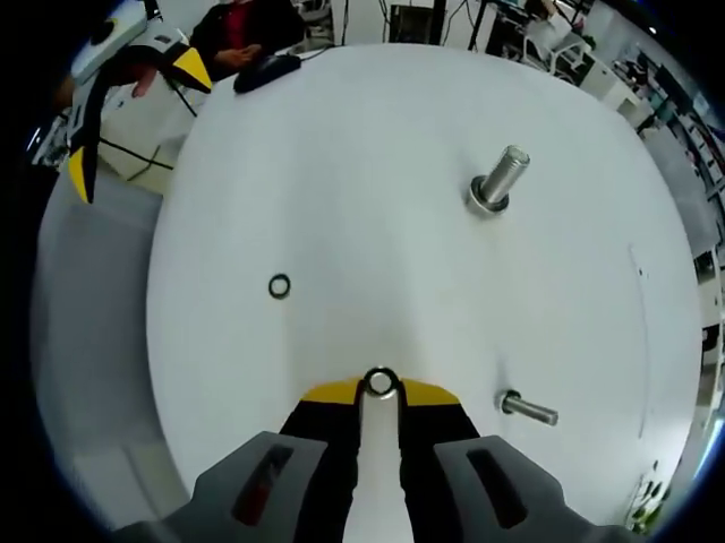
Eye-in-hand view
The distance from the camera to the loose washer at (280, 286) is 165 mm.
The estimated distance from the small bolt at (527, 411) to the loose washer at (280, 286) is 188 mm.
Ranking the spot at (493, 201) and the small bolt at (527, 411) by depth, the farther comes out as the spot at (493, 201).
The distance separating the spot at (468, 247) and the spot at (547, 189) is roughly 132 mm.
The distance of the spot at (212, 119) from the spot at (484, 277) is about 384 mm.
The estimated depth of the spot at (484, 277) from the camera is 166 mm.
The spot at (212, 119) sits 227 mm from the camera.
